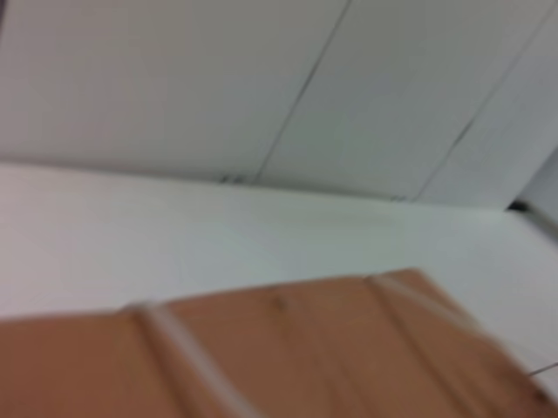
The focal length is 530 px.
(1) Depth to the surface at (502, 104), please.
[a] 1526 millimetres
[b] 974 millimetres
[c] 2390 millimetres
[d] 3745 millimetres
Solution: b
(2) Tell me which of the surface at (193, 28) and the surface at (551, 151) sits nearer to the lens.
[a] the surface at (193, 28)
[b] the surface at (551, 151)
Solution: a
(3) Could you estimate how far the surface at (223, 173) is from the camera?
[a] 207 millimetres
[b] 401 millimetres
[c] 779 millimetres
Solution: c
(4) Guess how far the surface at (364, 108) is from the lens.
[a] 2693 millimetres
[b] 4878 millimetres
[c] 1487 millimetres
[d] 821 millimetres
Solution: d
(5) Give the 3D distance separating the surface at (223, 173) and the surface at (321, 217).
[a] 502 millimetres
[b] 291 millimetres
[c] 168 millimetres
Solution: c
